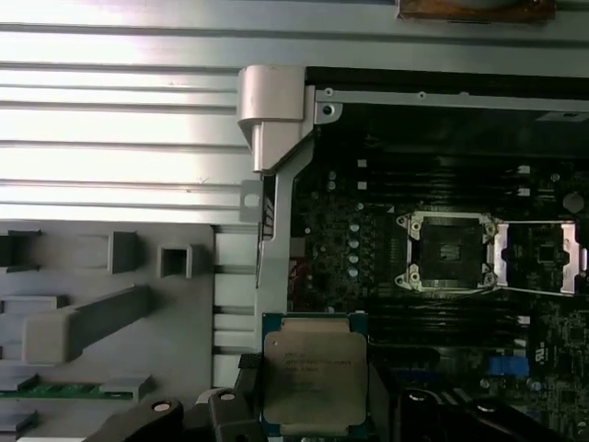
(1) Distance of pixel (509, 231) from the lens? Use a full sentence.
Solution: Along the camera's viewing axis, pixel (509, 231) is 34.0 cm out.
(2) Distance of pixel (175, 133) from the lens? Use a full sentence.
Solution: Along the camera's viewing axis, pixel (175, 133) is 36.8 cm out.
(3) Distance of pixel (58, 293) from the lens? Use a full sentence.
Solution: Along the camera's viewing axis, pixel (58, 293) is 35.5 cm out.
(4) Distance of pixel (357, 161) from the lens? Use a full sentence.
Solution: Along the camera's viewing axis, pixel (357, 161) is 34.0 cm out.
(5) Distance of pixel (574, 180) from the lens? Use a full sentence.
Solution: Along the camera's viewing axis, pixel (574, 180) is 34.4 cm out.
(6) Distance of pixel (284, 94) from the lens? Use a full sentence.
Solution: Along the camera's viewing axis, pixel (284, 94) is 19.4 cm out.
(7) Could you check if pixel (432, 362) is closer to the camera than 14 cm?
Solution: no
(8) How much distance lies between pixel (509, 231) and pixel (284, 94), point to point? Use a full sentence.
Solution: Going straight from pixel (509, 231) to pixel (284, 94) covers 26.4 cm.
